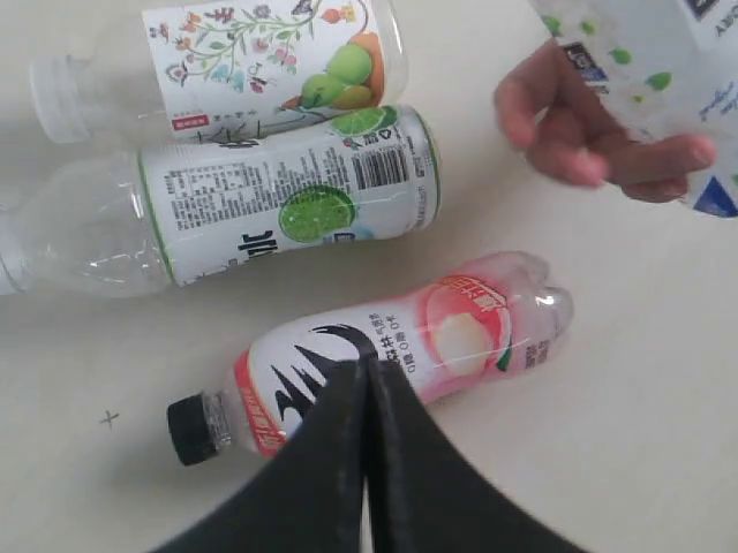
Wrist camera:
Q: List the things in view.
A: Plastic bottles with printed labels, a hand holding a labelled item, and a dark pointed gripper part on a pale surface.
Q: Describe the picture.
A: Several labelled plastic bottles lie on a pale surface while a hand holds another labelled item at the upper right and a dark pointed gripper part reaches in from below.
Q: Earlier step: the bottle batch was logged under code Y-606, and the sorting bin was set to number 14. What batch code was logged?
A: The logged batch code was Y-606.
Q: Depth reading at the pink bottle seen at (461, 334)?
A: 28cm
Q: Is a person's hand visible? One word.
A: Yes
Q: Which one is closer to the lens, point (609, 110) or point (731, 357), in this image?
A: Point (609, 110)
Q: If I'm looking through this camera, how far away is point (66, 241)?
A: 25cm
